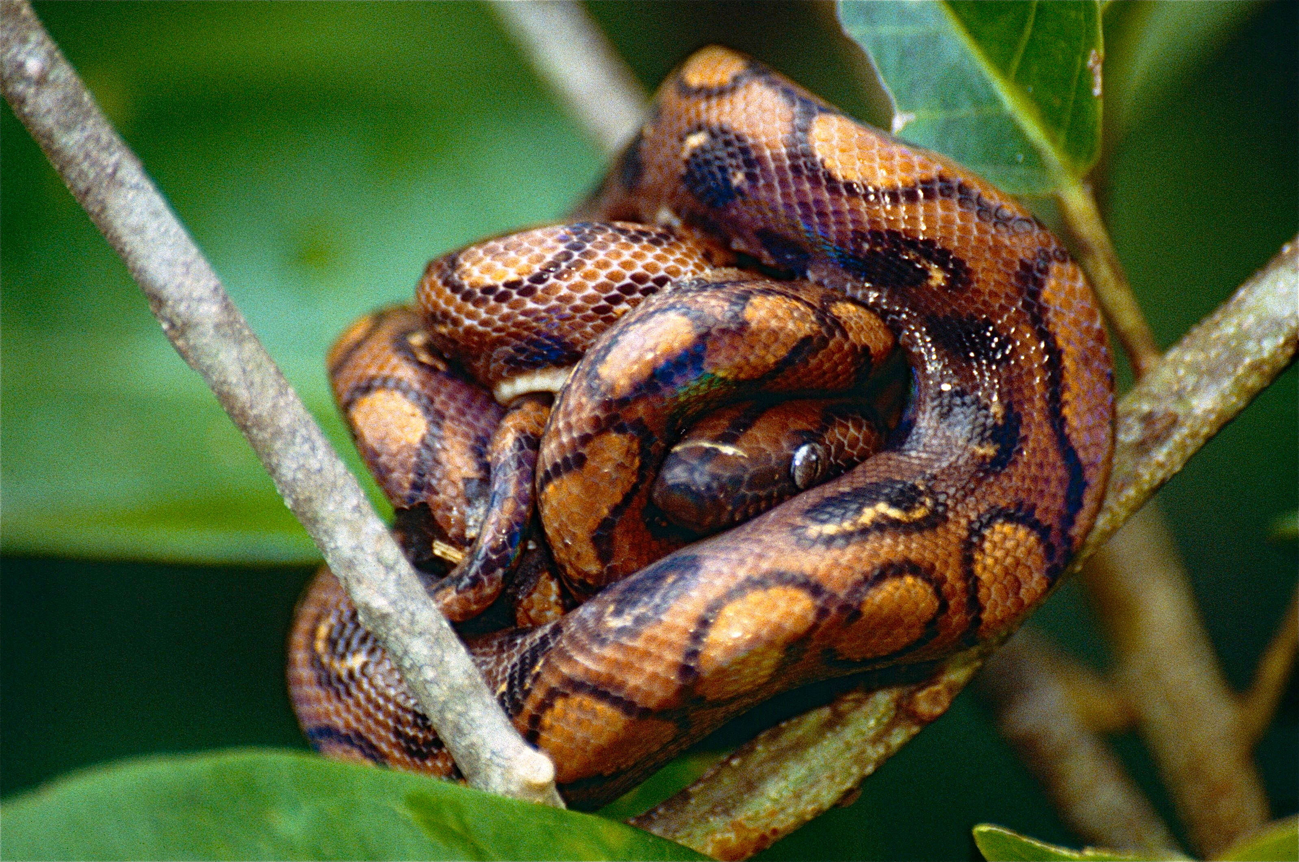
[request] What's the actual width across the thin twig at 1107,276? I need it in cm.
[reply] It measures about 0.8 centimeters.
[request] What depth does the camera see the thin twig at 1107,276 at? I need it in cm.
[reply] Around 30.0 centimeters.
